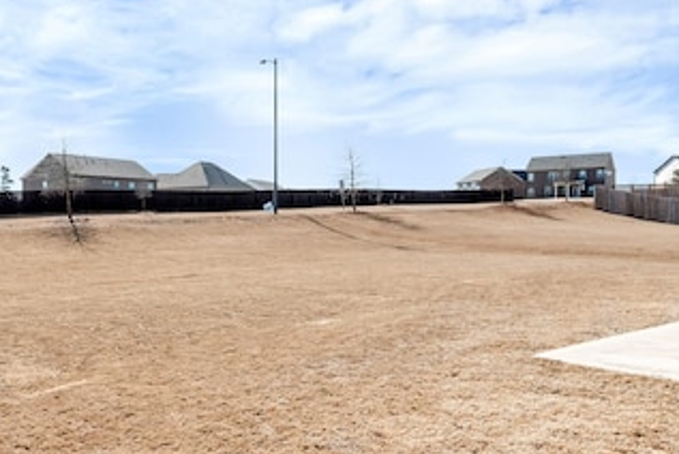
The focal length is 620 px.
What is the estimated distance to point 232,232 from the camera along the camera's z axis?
2959 cm

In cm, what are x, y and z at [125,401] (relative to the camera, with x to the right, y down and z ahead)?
(-190, 153, 525)

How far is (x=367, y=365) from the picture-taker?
6473mm

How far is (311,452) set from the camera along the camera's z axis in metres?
4.17

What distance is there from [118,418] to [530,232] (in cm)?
3091

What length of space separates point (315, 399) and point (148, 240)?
22719mm

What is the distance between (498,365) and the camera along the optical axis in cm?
640

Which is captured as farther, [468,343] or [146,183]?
[146,183]

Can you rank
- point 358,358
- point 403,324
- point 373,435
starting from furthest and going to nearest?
point 403,324
point 358,358
point 373,435

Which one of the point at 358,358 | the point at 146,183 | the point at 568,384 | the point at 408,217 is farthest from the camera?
the point at 146,183

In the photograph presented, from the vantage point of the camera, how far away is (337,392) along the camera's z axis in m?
5.51

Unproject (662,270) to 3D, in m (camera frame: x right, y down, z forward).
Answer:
(7.31, 1.01, 15.50)

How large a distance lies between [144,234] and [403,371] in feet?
76.7

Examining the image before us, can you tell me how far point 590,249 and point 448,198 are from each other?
46016 millimetres

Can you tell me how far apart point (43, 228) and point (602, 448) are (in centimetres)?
2661

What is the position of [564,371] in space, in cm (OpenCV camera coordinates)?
(203, 134, 610)

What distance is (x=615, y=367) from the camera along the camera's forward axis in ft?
20.4

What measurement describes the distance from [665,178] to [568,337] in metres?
82.8

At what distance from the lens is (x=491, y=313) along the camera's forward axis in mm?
9404

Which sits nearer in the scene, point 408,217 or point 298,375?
point 298,375

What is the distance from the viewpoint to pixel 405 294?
1161 cm

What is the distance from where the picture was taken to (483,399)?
530 centimetres

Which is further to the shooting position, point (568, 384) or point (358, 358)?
point (358, 358)
